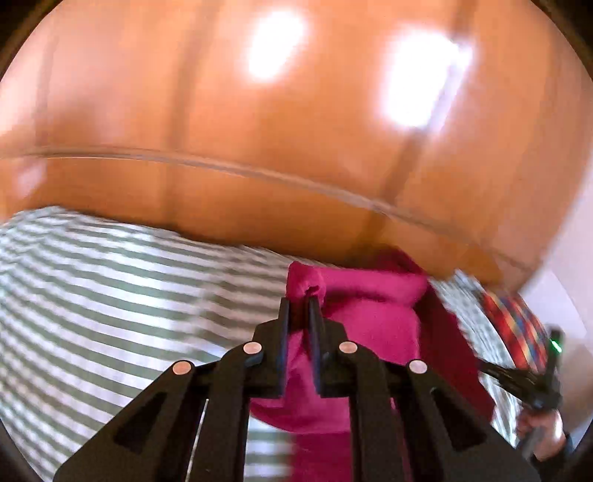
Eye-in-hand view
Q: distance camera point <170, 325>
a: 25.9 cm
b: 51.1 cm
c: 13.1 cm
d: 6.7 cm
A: a
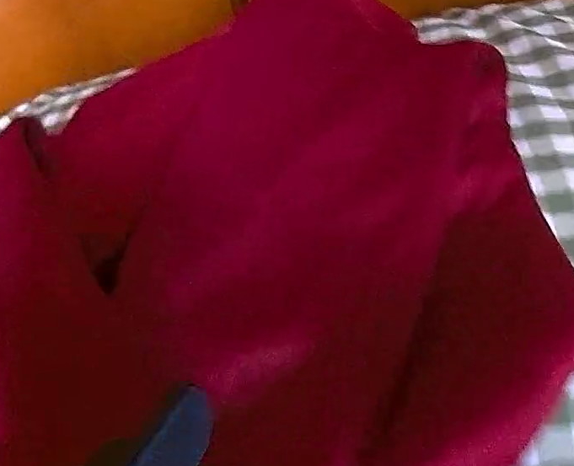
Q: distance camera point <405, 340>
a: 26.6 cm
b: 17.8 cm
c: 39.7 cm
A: b
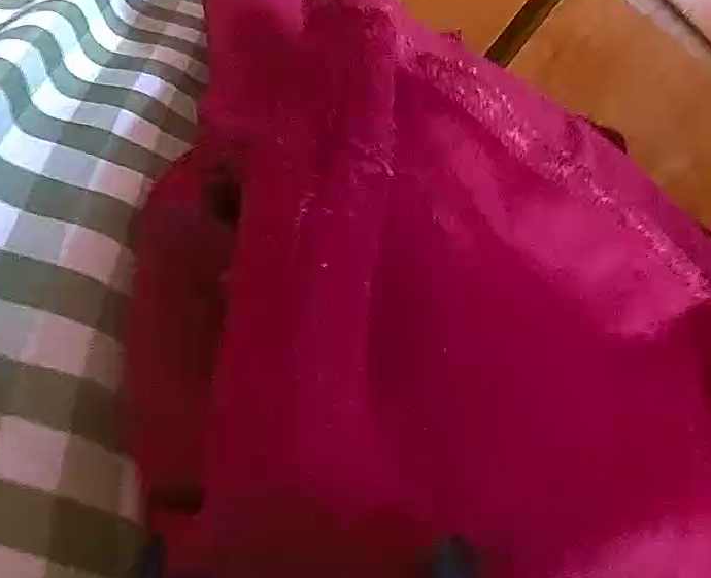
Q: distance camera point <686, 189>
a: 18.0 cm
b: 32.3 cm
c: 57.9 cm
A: c
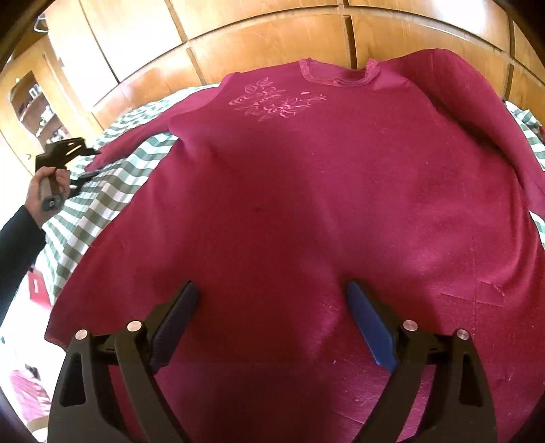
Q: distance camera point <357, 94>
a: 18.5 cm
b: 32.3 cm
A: a
